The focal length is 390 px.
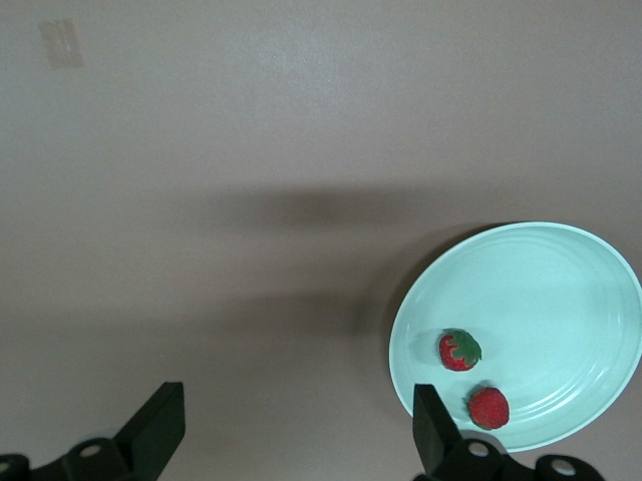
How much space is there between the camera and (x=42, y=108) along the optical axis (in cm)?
26.7

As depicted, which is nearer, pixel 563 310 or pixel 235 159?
pixel 235 159

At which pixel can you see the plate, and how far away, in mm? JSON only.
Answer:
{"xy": [542, 291], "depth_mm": 306}

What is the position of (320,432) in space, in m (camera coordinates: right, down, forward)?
(-0.003, 0.166, 0.342)

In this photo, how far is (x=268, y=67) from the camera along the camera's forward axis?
263 mm

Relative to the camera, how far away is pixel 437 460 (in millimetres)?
114

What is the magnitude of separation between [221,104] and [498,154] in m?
0.20

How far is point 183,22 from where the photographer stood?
255 millimetres

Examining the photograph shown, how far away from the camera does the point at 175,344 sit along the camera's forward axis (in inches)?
12.47

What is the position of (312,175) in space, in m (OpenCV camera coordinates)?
(-0.008, -0.050, 0.283)

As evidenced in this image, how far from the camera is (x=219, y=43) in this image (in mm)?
258

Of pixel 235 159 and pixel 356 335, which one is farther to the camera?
pixel 356 335

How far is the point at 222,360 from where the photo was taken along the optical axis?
0.32 m

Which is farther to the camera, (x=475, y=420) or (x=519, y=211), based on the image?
(x=475, y=420)

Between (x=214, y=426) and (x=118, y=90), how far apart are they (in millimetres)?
279

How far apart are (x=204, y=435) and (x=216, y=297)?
13.4 cm

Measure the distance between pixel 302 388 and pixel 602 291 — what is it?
0.830 feet

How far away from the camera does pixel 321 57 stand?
26.2 centimetres
